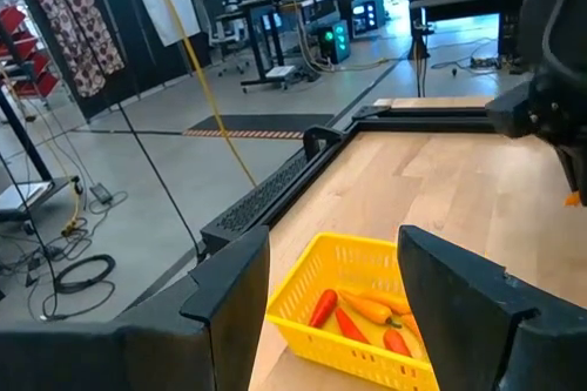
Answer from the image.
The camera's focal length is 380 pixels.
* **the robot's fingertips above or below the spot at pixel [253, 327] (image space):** above
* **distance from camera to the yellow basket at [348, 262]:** 36.6 centimetres
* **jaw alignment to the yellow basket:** 3.5 centimetres right / 14.1 centimetres down
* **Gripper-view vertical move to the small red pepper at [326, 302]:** down
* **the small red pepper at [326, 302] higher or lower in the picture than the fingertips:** lower
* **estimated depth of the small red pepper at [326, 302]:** 34.9 centimetres
